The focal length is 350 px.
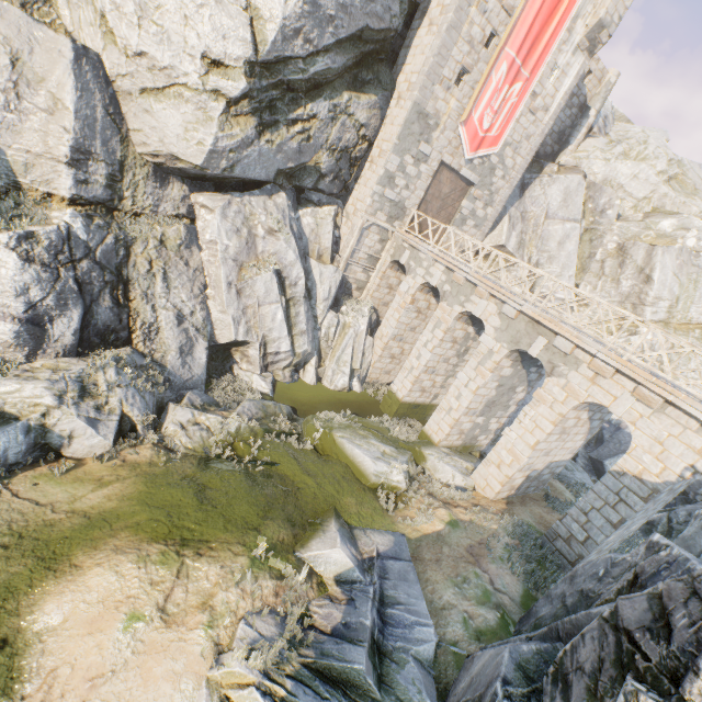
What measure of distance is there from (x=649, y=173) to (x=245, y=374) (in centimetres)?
3033

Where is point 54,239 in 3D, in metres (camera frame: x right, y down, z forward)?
(-8.94, -3.36, 10.58)

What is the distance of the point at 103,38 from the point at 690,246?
3347 centimetres

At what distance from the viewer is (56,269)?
10625mm

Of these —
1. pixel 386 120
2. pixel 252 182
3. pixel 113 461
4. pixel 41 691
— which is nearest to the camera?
pixel 41 691

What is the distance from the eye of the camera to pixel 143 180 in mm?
13148

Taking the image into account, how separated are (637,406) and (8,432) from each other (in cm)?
1662

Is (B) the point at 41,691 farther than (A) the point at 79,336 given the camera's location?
No

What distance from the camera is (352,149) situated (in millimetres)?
17547

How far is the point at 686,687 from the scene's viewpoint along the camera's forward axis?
303 centimetres

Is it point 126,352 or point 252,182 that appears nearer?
point 126,352

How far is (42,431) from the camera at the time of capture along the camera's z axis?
30.1 ft

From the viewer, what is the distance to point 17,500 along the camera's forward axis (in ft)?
26.9

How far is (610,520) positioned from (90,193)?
19117 mm

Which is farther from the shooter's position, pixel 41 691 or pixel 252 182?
pixel 252 182

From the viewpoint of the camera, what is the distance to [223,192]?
15.5m

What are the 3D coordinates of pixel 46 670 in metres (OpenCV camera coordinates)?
(-5.05, 5.31, 5.82)

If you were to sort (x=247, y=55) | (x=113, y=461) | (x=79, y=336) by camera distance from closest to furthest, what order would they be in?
(x=113, y=461) → (x=79, y=336) → (x=247, y=55)

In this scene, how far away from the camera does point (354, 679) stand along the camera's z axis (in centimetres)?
668

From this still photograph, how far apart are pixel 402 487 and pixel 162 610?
7.61m

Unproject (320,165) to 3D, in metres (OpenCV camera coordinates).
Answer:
(-1.45, -8.92, 16.84)

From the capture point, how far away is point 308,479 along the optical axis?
36.4 feet

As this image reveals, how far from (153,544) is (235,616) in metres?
2.45
